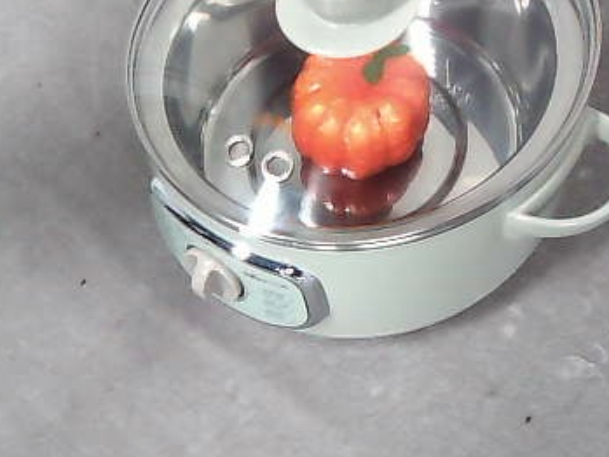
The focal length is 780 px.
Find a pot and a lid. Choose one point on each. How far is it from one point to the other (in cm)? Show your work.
Pot: pixel (393, 278), depth ≈ 39.5 cm
Lid: pixel (218, 34), depth ≈ 48.2 cm
Gap in the image plane ≈ 17.8 cm
Depth gap = 48.2 − 39.5 = 8.7 cm
Straight-line distance = √(gap in the image plane² + depth gap²) = √(17.8² + 8.7²) = 19.8 cm
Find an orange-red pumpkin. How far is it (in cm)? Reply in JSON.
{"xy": [362, 110], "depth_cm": 42.8}
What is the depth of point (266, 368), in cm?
50.2
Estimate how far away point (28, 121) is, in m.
0.609
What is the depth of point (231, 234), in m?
0.392
